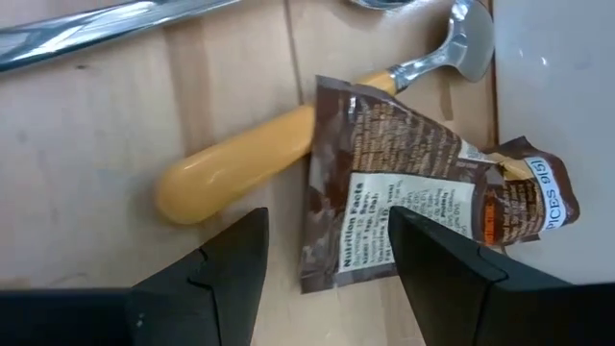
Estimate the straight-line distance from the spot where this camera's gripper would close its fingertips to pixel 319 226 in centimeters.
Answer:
0.9

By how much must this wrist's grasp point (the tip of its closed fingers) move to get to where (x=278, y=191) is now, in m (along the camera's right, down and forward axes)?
(-0.021, -0.012, 0.004)

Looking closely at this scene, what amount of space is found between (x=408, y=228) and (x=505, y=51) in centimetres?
14.3

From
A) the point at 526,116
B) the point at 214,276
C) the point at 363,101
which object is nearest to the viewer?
the point at 214,276

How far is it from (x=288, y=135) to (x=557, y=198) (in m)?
0.117

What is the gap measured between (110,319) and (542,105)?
20.7 cm

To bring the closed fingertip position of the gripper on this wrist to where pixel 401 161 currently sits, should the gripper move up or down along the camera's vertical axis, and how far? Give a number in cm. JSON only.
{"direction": "up", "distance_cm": 2.3}

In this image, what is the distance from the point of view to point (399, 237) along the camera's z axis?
0.108 m

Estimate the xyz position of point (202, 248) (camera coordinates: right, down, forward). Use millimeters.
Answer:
(-25, 18, 75)

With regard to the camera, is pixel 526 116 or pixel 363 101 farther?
pixel 526 116

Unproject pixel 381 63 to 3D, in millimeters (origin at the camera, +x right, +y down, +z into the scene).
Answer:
(33, -48, 138)

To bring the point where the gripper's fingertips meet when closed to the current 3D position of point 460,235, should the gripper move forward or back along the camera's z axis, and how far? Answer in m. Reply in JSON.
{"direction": "back", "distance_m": 0.025}

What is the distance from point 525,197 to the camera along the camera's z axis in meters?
0.134

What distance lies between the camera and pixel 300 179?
0.116m

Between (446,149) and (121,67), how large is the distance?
0.124m

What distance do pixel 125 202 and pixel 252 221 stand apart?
0.037 m

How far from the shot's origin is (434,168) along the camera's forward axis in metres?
0.134

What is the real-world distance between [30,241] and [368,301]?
11.6 centimetres

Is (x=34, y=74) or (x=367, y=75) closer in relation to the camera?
(x=34, y=74)

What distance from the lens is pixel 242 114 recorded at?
10.8cm

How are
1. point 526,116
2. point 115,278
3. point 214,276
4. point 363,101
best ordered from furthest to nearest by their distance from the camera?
point 526,116, point 363,101, point 115,278, point 214,276

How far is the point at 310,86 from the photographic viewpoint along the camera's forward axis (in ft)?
0.397

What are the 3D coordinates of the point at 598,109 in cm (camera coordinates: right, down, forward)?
(13.9, -3.0, 14.8)

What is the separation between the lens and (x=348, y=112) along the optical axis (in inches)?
4.63

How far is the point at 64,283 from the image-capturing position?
0.273 feet

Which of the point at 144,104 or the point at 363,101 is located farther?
the point at 363,101

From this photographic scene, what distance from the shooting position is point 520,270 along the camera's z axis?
0.066m
